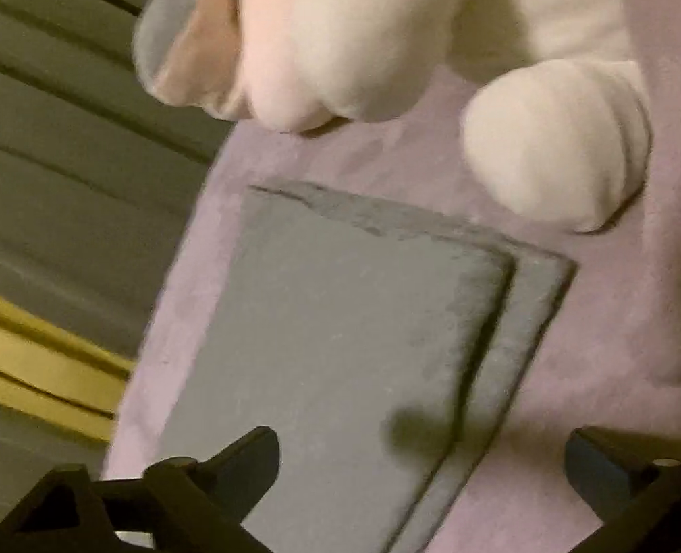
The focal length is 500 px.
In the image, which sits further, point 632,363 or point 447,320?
point 447,320

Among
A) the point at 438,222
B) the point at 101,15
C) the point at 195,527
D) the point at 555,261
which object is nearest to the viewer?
the point at 195,527

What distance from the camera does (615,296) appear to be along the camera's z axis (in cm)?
13.5

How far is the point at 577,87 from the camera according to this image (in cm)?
12.2

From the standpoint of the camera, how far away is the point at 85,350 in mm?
1205

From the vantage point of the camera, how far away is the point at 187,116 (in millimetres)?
1221

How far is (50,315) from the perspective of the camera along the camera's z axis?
1.148 meters

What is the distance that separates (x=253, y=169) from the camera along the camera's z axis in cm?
45.0

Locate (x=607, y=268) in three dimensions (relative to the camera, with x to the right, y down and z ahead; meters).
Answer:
(0.083, -0.004, 0.141)

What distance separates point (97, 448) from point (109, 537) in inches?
55.23

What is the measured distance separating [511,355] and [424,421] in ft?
0.140

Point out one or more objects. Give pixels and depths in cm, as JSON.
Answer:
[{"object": "pants", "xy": [332, 344], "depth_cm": 24.3}]

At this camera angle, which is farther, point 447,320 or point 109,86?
point 109,86

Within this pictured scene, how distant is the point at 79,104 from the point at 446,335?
1245 millimetres

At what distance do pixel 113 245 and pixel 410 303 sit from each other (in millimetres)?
1167

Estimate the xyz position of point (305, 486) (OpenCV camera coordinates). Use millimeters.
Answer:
(-19, 98, 221)

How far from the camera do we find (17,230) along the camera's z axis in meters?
1.077

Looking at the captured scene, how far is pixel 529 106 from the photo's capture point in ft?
0.413
